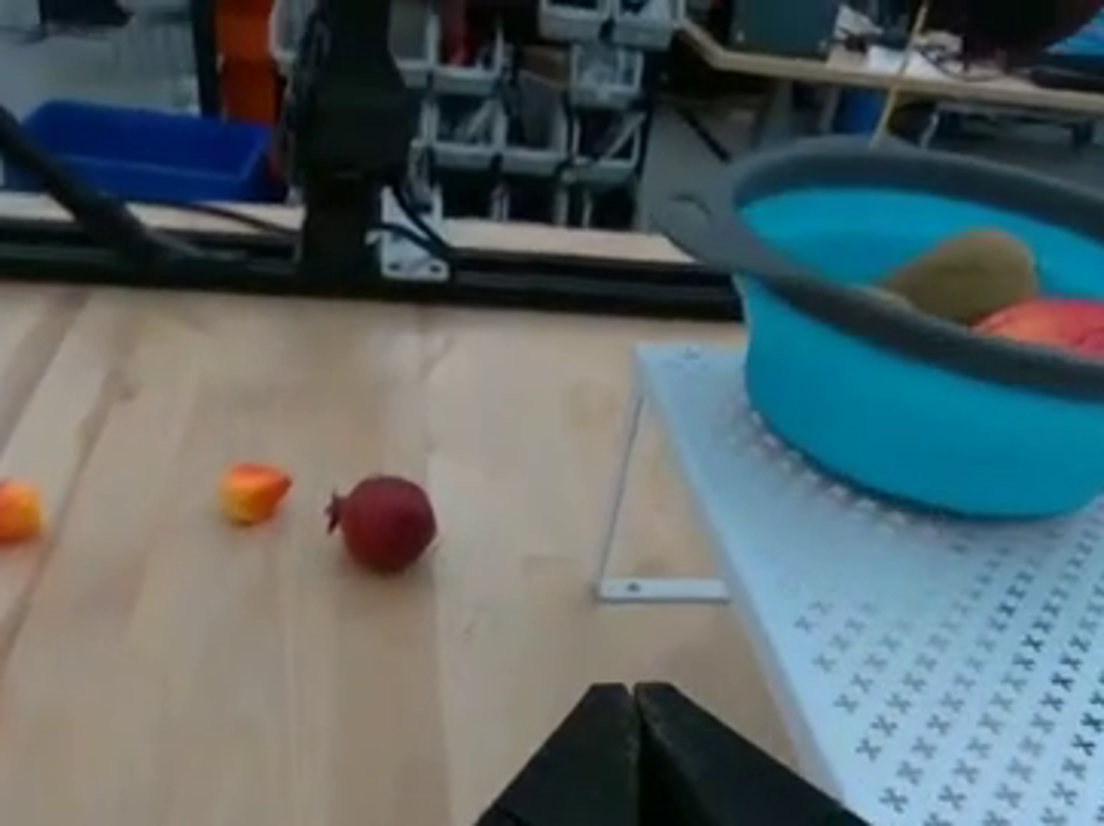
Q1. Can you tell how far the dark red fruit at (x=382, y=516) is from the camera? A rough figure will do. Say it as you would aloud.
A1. nineteen inches

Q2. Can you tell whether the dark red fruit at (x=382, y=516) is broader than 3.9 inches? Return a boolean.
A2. false

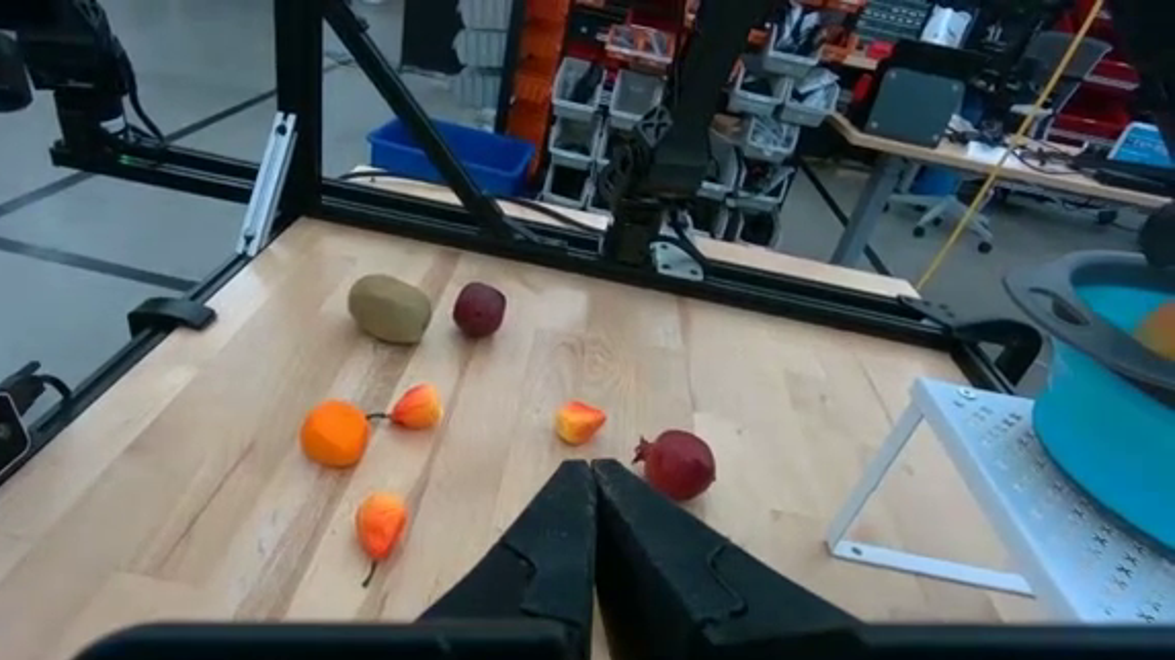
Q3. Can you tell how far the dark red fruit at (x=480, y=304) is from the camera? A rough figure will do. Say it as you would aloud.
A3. twenty-two inches

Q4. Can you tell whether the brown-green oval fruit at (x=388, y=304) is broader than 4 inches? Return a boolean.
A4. false

